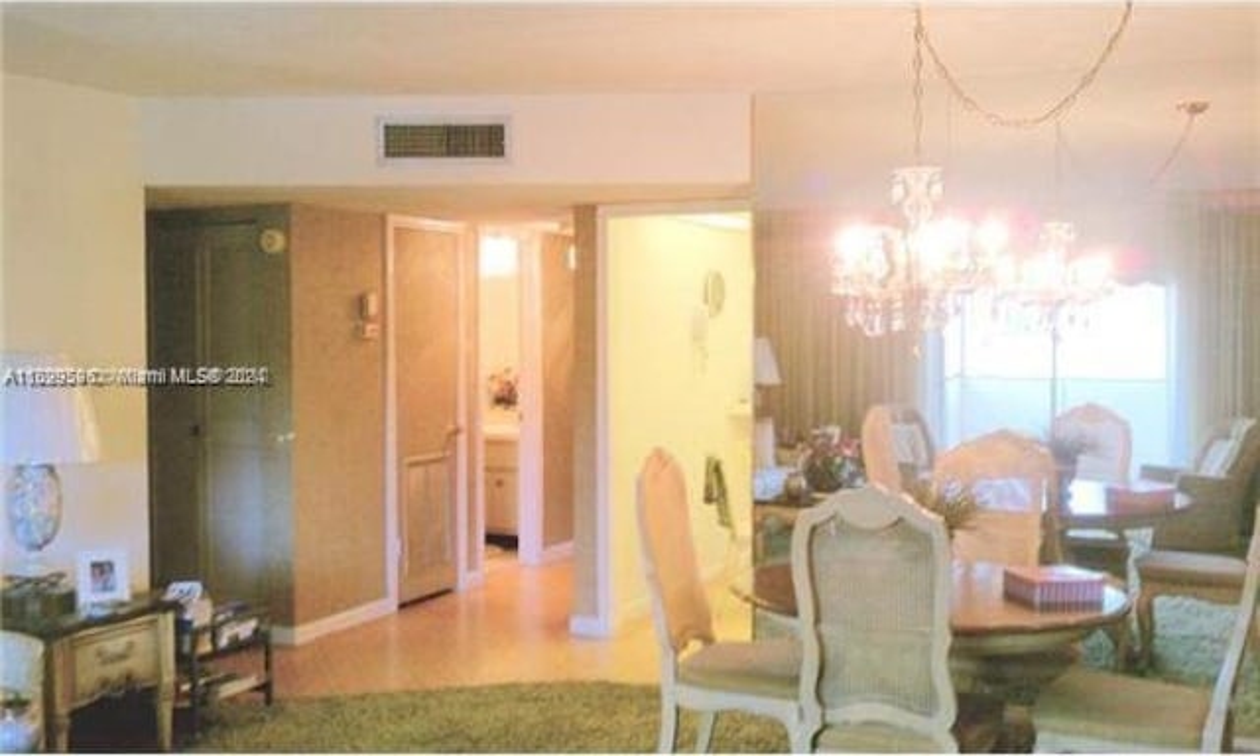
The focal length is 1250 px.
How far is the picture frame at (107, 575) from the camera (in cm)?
411.3
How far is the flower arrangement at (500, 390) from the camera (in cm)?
857.8
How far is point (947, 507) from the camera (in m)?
3.654
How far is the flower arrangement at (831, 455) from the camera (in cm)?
486.7
